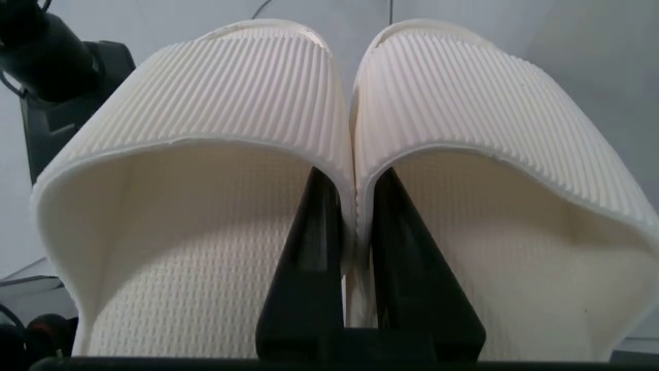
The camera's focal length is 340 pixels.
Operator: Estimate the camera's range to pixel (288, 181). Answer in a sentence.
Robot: Seen from the camera, pixel (288, 181) lies at a depth of 14.1 cm.
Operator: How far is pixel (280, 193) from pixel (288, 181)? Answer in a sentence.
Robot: The vector from pixel (280, 193) to pixel (288, 181) has a length of 0.6 cm.
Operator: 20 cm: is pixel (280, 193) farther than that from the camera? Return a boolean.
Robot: false
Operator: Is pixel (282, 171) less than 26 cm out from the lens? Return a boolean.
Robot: true
